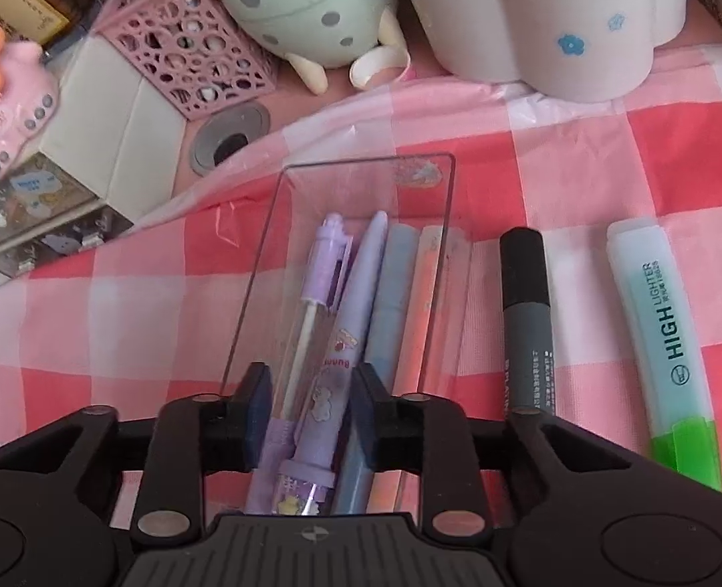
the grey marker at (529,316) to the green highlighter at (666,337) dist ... 51 millimeters
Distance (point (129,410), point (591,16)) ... 274 millimeters
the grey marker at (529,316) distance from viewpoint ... 166 millimeters
